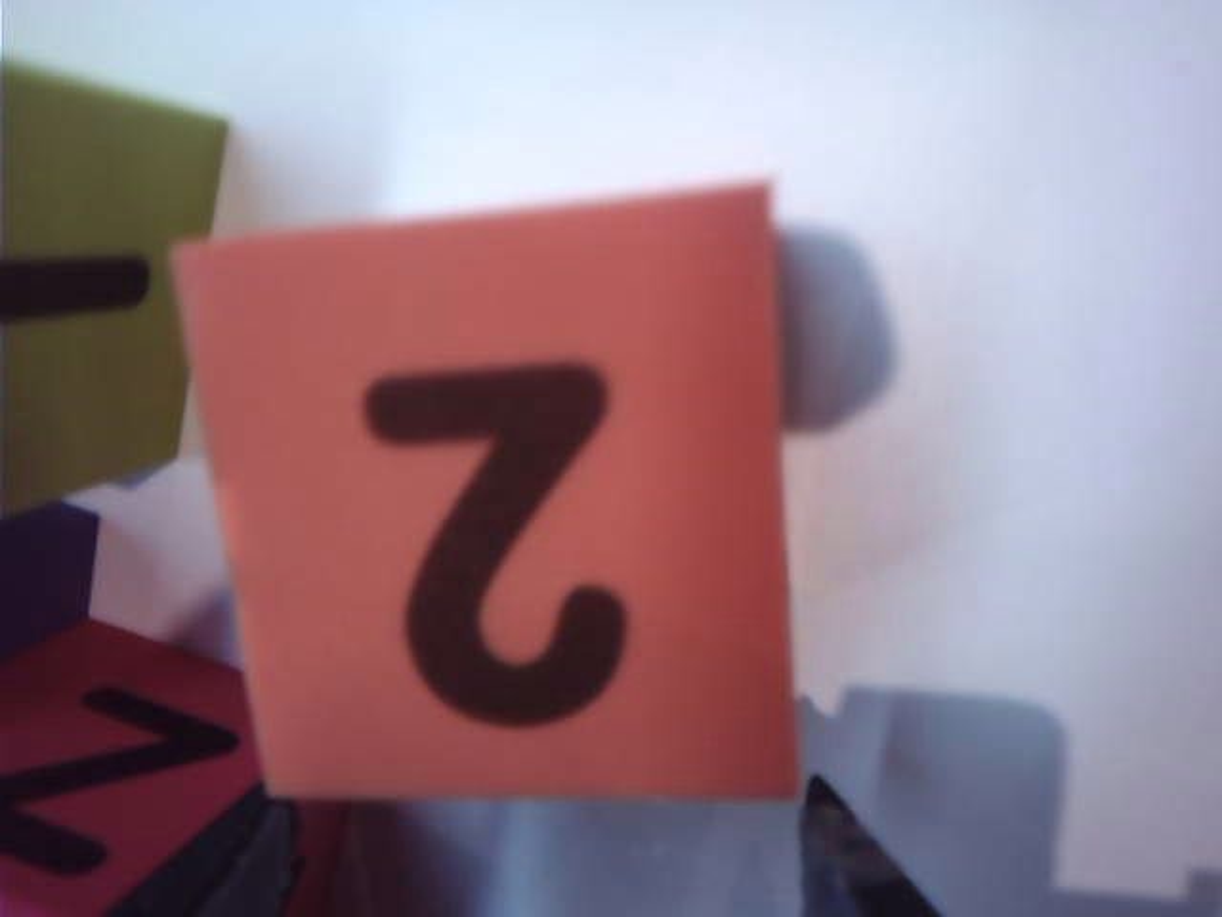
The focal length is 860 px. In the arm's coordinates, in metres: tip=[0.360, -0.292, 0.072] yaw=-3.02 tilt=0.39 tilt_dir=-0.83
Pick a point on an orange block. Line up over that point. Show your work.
Orange block: pixel (499, 497)
Spot straight below the gripper: (622, 670)
Error right in the picture ≈ 0.002 m
Error up in the picture ≈ 0.039 m
Picture right, in the arm's axes = (cos(yaw), sin(yaw)) = (cos(-3.02), sin(-3.02)) = (-0.993, -0.121)
Picture up, in the arm's axes = (-sin(yaw), cos(yaw)) = (0.121, -0.993)
Move = error right · picture right + error up · picture up = 0.002 · (-0.993, -0.121) + 0.039 · (0.121, -0.993) = (0.003, -0.039) m
Goal = tip + move = (0.360, -0.292) + (0.003, -0.039) = (0.363, -0.331) m
Length of the move = √(0.003² + (-0.039)²) = 0.039 m
Lined up before moving (within 0.02 m)? 0.039 ≥ 0.02, so no
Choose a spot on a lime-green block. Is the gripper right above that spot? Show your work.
Lime-green block: pixel (86, 285)
Spot straight below the gripper: (622, 670)
Error right in the picture ≈ -0.059 m
Error up in the picture ≈ 0.055 m
Picture right, in the arm's axes = (cos(yaw), sin(yaw)) = (cos(-3.02), sin(-3.02)) = (-0.993, -0.121)
Picture up, in the arm's axes = (-sin(yaw), cos(yaw)) = (0.121, -0.993)
Move = error right · picture right + error up · picture up = -0.059 · (-0.993, -0.121) + 0.055 · (0.121, -0.993) = (0.065, -0.047) m
Goal = tip + move = (0.360, -0.292) + (0.065, -0.047) = (0.425, -0.339) m
Length of the move = √(0.065² + (-0.047)²) = 0.080 m
Lined up (within 0.02 m)? 0.080 ≥ 0.02, so no
